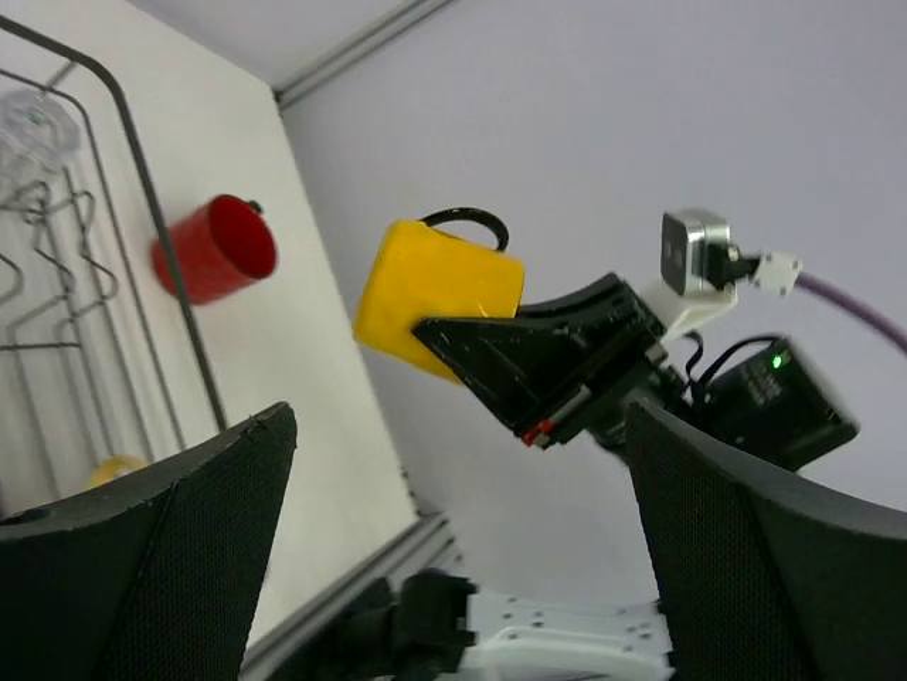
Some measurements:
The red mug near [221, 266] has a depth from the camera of 50.7 cm.
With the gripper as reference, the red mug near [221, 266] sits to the left.
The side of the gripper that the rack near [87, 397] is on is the left.
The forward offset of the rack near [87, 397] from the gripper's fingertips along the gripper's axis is 15.8 cm.
